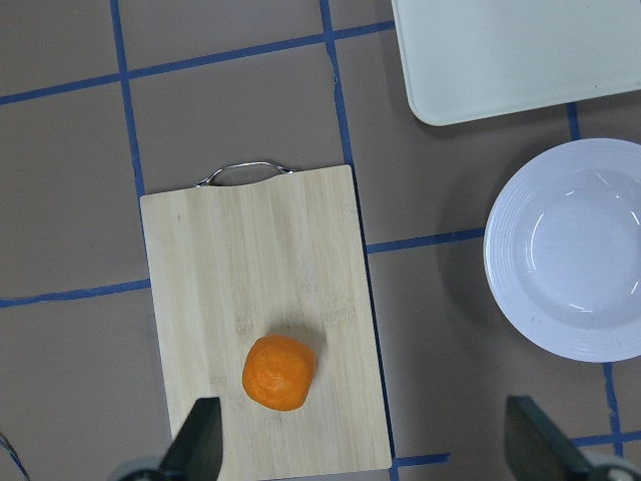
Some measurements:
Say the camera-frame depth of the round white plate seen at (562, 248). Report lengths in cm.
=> Approximately 48.9 cm.
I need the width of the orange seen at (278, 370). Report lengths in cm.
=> Approximately 6.8 cm.
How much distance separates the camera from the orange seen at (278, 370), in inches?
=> Approximately 17.6 in.
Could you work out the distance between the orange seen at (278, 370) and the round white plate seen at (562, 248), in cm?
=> Approximately 31.9 cm.
